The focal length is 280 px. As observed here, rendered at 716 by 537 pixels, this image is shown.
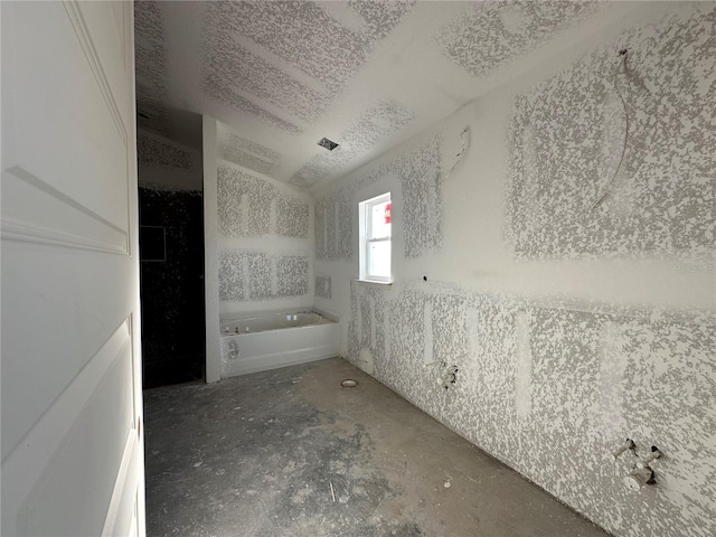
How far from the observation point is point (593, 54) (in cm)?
129

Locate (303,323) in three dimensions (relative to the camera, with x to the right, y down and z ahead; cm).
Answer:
(-77, 78, 398)

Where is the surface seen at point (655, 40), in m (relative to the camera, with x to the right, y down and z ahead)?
(1.18, -0.91, 1.12)

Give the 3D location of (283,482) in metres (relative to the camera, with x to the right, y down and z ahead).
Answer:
(-0.42, 1.21, 1.59)

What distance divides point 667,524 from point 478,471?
0.78m

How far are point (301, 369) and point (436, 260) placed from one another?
207 cm

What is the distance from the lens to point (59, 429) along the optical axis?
0.36 metres

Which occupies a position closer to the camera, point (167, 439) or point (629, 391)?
point (629, 391)

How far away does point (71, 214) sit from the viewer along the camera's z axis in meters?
0.42

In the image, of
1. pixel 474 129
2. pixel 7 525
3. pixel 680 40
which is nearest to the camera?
pixel 7 525

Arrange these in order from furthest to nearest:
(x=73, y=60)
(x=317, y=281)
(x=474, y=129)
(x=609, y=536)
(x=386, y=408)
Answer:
(x=317, y=281) > (x=386, y=408) > (x=474, y=129) > (x=609, y=536) > (x=73, y=60)

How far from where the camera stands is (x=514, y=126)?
1.61 meters

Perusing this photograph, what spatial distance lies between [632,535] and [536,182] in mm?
1649

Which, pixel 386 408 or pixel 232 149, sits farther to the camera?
pixel 232 149

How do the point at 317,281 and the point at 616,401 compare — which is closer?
the point at 616,401

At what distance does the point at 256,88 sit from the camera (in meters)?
2.12

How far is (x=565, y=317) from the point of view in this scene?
4.62 feet

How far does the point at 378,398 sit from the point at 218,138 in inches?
127

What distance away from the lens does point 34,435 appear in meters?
0.29

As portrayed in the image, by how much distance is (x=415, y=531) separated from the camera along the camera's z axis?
131 cm

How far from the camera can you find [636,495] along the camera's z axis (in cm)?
119

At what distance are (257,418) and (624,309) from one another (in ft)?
7.93

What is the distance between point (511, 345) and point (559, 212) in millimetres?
780
